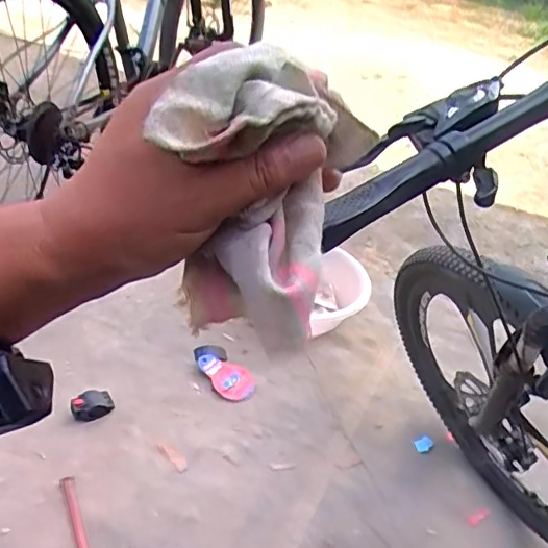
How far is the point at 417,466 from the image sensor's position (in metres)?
1.064

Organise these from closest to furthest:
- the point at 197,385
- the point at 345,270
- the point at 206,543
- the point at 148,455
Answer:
the point at 206,543
the point at 148,455
the point at 197,385
the point at 345,270

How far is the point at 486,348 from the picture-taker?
847 millimetres

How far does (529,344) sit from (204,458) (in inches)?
24.38

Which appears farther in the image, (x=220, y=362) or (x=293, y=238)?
(x=220, y=362)

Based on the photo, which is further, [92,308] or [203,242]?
[92,308]

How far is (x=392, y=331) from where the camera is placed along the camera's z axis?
4.546ft

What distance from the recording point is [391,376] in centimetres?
124.8

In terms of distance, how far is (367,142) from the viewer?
0.929ft

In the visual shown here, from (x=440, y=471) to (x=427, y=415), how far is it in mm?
126

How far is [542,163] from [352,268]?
1.485 meters

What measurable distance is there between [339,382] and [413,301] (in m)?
0.295

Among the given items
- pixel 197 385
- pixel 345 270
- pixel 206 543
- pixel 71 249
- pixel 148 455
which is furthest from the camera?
pixel 345 270

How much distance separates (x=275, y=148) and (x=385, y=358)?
3.615 ft

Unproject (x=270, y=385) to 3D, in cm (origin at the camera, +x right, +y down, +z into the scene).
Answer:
(-0.7, 22.8, 119.1)

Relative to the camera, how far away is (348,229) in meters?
0.381

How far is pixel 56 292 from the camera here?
283 mm

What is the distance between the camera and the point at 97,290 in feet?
0.961

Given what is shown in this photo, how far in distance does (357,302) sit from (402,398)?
0.722 ft

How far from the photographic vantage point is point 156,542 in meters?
0.904

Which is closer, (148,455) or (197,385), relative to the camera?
(148,455)

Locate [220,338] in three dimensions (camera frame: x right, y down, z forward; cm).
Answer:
(-11.5, 13.8, 125.5)

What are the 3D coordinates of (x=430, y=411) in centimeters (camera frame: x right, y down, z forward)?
(31.2, 27.3, 116.5)
